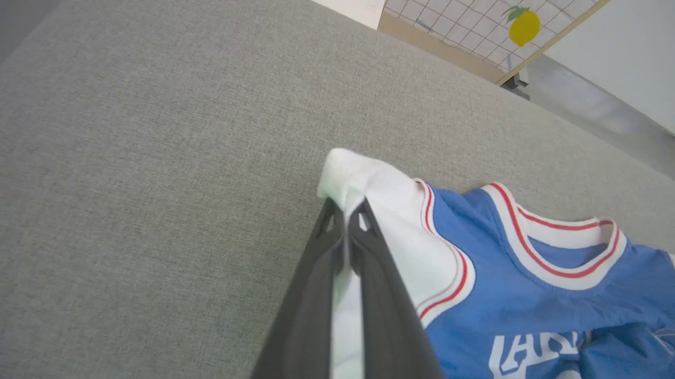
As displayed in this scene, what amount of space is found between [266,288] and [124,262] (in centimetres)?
8.5

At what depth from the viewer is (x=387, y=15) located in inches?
28.63

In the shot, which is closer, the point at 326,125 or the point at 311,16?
the point at 326,125

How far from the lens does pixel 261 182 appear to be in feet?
0.596

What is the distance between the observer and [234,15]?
22.8 centimetres

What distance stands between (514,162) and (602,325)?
0.520 ft

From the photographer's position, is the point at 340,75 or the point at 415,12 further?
the point at 415,12

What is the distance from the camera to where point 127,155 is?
0.166m

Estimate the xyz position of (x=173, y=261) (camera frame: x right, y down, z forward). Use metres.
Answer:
(-0.100, 0.050, 0.153)

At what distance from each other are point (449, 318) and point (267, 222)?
14.2cm

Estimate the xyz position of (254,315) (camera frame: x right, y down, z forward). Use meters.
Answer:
(-0.051, 0.085, 0.157)

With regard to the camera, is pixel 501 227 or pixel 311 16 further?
pixel 311 16

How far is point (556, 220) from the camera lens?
9.92 inches

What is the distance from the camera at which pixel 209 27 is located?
216 mm

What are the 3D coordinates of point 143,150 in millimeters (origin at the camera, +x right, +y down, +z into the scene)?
(-131, -19, 169)

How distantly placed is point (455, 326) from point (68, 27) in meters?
0.378

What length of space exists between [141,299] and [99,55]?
0.183 meters

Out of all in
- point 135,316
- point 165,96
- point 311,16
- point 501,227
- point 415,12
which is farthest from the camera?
point 415,12

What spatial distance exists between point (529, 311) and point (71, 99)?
14.87 inches

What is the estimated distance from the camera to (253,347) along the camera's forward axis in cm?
15.2

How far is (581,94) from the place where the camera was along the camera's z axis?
3.220ft

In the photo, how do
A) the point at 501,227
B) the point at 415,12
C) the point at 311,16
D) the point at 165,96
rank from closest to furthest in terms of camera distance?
the point at 165,96 → the point at 501,227 → the point at 311,16 → the point at 415,12

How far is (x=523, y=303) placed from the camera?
20.0 cm
